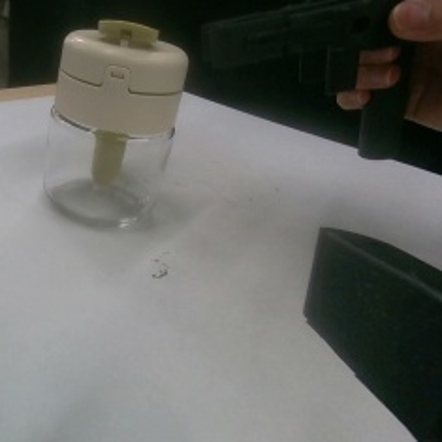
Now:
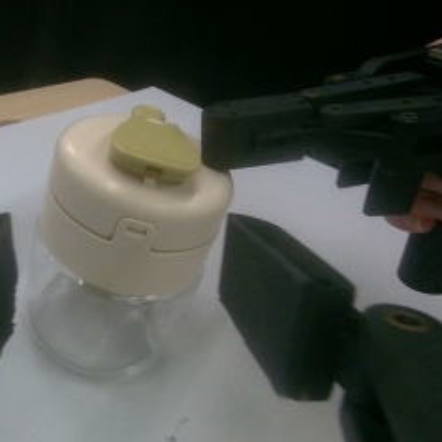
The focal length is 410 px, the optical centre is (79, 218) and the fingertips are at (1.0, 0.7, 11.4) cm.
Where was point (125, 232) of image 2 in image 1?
[109, 78]
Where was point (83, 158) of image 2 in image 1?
[84, 40]
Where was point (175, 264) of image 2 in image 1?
[148, 106]
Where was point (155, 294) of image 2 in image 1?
[136, 133]
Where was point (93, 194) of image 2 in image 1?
[88, 56]
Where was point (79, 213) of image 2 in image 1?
[80, 72]
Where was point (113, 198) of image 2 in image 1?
[101, 55]
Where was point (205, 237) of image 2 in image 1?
[168, 88]
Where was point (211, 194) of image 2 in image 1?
[171, 55]
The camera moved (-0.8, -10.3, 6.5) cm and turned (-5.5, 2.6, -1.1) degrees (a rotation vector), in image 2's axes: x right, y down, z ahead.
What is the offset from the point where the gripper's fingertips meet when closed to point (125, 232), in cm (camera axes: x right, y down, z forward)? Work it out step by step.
Match in image 1: (109, 78)
Lens distortion: small
Corrected for the turn = (109, 78) rotated by (5.5, -2.6, 1.1) degrees = (94, 33)
Disparity in y = 33 - 232 = -199 px
Pixels from centre = 33 - 218 = -185 px
Depth = (focal length × move down - pixels from centre × move ahead) / disparity = (410 × (-10.3) - (-185) × 6.5) / (-199) = (-4223 - (-1202.5)) / (-199) = -3020.5 / (-199) = 15.2 cm
Right of the camera = (x - centre x) × depth / focal length = (125 - 79) × 15.2 / 410 = 1.7 cm
Down from the camera = (y - centre y) × depth / focal length = (232 - 218) × 15.2 / 410 = 0.5 cm
Offset = (right, down, depth) - fingertips = (1.7, 0.5, 15.2) - (1.0, 0.7, 11.4) = (0.7, -0.2, 3.8) cm
Would closing now pinch that exact spot? no
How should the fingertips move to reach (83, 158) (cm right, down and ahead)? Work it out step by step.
Match in image 1: (84, 40)
Lens distortion: small
Corrected for the turn = (84, 40) rotated by (5.5, -2.6, 1.1) degrees = (69, -9)
Disparity in y = -9 - 158 = -167 px
Pixels from centre = -9 - 218 = -227 px
Depth = (focal length × move down - pixels from centre × move ahead) / disparity = (410 × (-10.3) - (-227) × 6.5) / (-167) = (-4223 - (-1475.5)) / (-167) = -2747.5 / (-167) = 16.5 cm
Right of the camera = (x - centre x) × depth / focal length = (83 - 79) × 16.5 / 410 = 0.2 cm
Down from the camera = (y - centre y) × depth / focal length = (158 - 218) × 16.5 / 410 = -2.4 cm
Offset = (right, down, depth) - fingertips = (0.2, -2.4, 16.5) - (1.0, 0.7, 11.4) = (-0.8, -3.1, 5.1) cm
Would closing now pinch that exact spot? no
